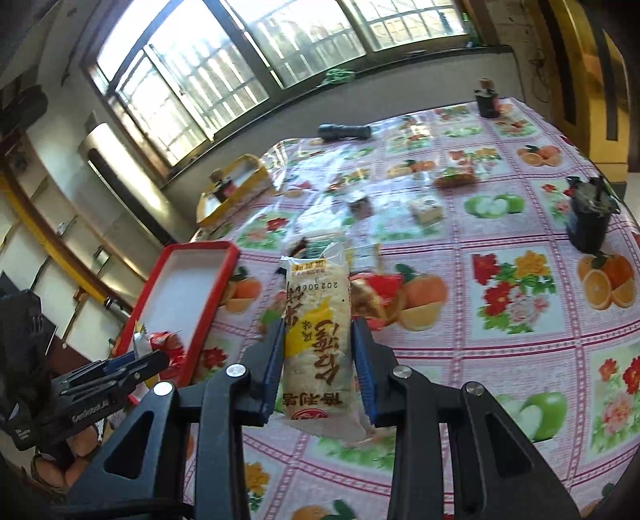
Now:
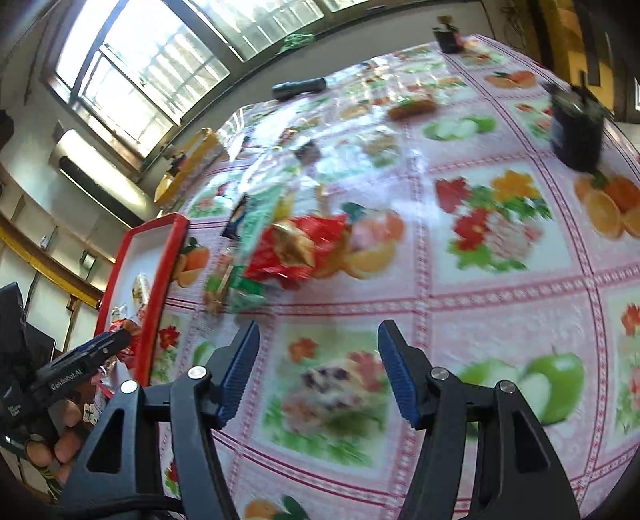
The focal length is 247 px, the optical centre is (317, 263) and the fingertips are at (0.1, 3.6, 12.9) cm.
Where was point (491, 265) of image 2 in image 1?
[508, 327]
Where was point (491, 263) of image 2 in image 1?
[508, 326]
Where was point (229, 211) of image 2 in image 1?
[281, 249]
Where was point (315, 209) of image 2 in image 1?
[374, 266]
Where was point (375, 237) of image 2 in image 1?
[423, 298]
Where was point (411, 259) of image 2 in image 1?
[451, 318]
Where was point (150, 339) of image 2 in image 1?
[194, 357]
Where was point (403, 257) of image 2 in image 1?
[444, 316]
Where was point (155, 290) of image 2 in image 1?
[204, 313]
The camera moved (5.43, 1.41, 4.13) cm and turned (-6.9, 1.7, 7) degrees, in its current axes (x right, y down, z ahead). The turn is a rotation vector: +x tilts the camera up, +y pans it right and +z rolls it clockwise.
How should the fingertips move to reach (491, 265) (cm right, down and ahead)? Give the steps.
Same point in image 1: (508, 327)
Lens distortion: too large to triangulate
Depth ≈ 12.7 cm
Right of the camera ≈ 10.9 cm
Down from the camera ≈ 0.1 cm
Offset = (right, down, depth) - fingertips = (10.9, 0.1, 12.7) - (0.1, 3.6, 12.9) = (10.8, -3.5, -0.2) cm
Would the fingertips close on that exact spot? no
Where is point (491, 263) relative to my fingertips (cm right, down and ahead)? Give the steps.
Same point in image 1: (508, 326)
Lens distortion: too large to triangulate
Depth ≈ 12.8 cm
Right of the camera ≈ 11.0 cm
Down from the camera ≈ 0.0 cm
Offset = (right, down, depth) - fingertips = (11.0, 0.0, 12.8) - (0.1, 3.6, 12.9) = (10.9, -3.6, -0.1) cm
Would the fingertips close on that exact spot? no
